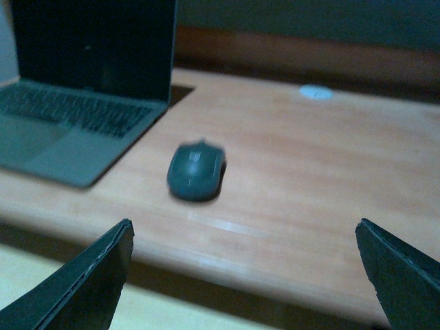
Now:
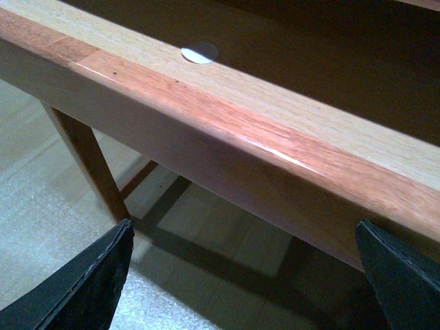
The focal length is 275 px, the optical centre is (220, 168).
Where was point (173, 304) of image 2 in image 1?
out of view
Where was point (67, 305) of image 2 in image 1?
on the gripper
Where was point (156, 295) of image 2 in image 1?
out of view
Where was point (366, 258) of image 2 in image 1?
on the gripper
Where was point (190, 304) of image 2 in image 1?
out of view
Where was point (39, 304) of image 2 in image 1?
on the gripper
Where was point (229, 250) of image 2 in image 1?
out of view
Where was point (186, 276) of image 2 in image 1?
out of view
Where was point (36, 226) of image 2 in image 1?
out of view
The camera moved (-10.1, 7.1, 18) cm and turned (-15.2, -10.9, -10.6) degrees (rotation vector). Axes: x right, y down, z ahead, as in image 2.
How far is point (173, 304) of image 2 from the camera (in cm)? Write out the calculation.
Same point in image 1: out of view, so can't triangulate
Estimated depth ≈ 70.2 cm
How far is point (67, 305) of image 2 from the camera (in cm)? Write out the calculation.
Same point in image 1: it moves with the camera, so can't triangulate
Estimated depth ≈ 6.3 cm
